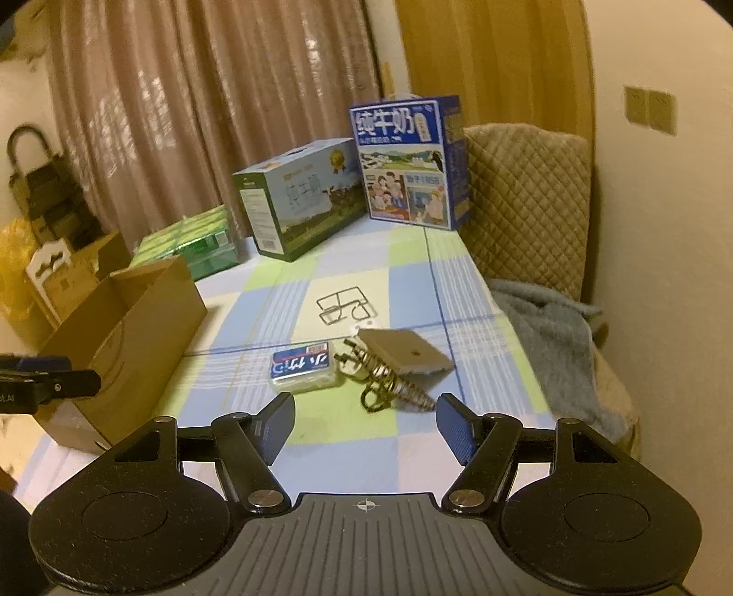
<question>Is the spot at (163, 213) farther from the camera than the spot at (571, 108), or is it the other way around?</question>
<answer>spot at (163, 213)</answer>
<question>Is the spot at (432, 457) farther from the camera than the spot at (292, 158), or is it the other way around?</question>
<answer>spot at (292, 158)</answer>
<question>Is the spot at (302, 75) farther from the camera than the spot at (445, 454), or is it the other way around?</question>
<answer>spot at (302, 75)</answer>
